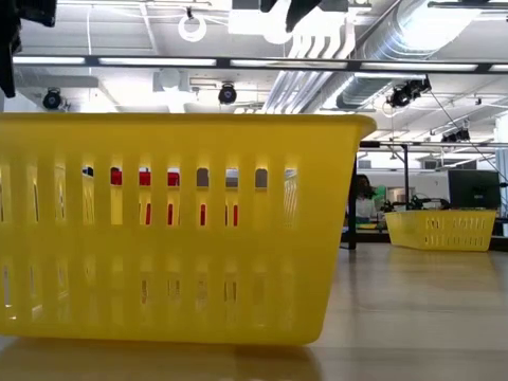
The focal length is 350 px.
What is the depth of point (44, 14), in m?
0.429
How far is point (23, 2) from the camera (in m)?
0.418
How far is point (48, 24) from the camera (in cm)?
47.0
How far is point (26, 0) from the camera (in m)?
0.419
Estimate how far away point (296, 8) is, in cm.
36.9
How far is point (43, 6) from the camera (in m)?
0.428
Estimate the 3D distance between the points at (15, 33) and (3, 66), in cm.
4.1
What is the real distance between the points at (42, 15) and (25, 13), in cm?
2.2
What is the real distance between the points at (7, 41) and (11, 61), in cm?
2.2
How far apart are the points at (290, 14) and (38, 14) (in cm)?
31.3
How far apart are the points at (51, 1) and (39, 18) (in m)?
0.034
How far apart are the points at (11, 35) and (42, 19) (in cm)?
6.6
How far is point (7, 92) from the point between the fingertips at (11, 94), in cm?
1.5
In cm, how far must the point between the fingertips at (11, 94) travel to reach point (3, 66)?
3.8
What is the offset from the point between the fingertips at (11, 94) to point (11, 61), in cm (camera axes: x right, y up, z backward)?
1.4, 3.3, 2.4
